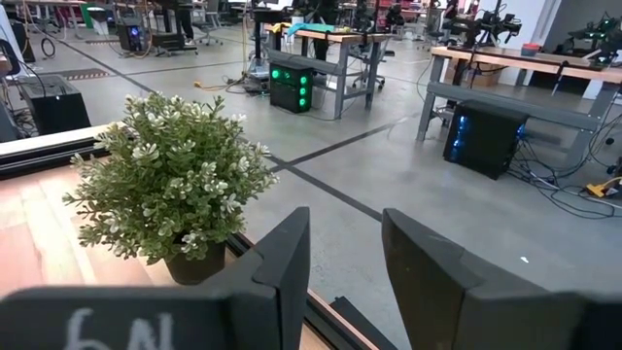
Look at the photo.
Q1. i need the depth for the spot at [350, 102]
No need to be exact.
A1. 398cm

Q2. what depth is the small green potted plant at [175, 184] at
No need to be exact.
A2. 27cm

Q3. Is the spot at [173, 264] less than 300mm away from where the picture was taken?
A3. no

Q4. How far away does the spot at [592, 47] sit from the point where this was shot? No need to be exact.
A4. 230cm

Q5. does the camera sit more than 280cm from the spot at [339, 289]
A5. no

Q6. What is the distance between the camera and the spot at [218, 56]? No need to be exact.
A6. 545cm

